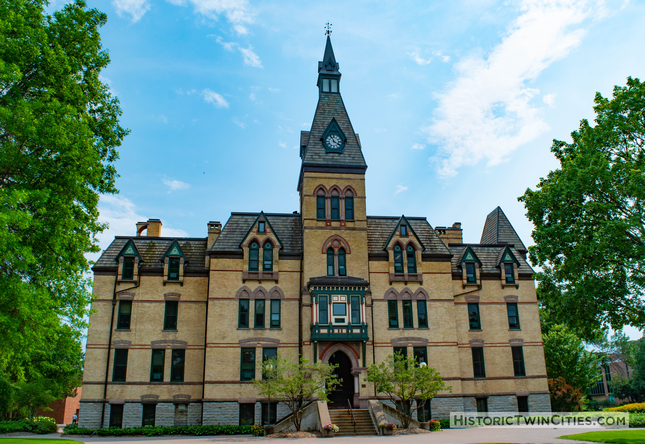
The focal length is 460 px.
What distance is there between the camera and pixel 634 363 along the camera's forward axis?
56031 millimetres

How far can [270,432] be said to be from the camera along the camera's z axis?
84.8ft

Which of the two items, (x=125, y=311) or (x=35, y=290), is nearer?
(x=35, y=290)

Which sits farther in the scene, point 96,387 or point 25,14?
point 96,387

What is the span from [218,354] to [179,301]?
4.75 m

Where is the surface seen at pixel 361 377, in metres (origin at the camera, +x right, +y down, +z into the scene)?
(2.52, 9.90, 29.52)

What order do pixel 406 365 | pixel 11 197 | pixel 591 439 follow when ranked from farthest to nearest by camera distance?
1. pixel 406 365
2. pixel 591 439
3. pixel 11 197

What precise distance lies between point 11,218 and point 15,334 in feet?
13.8

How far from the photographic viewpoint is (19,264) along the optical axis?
52.4 feet

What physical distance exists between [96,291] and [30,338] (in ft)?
51.2

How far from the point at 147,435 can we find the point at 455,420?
18900 millimetres

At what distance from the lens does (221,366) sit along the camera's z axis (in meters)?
29.9

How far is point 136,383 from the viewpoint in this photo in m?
30.0

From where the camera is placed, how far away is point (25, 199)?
616 inches

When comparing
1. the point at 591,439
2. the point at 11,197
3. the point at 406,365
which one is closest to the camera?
the point at 11,197

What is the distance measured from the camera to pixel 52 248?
693 inches

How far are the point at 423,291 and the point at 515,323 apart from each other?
25.2 ft

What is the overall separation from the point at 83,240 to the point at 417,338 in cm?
2186

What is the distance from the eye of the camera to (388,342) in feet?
102

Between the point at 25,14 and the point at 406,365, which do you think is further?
the point at 406,365

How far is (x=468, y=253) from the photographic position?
34562 millimetres

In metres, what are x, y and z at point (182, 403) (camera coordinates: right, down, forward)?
(-9.12, 11.79, 30.08)

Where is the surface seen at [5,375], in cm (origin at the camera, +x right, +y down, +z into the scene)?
(-2496, 1209, 3638)
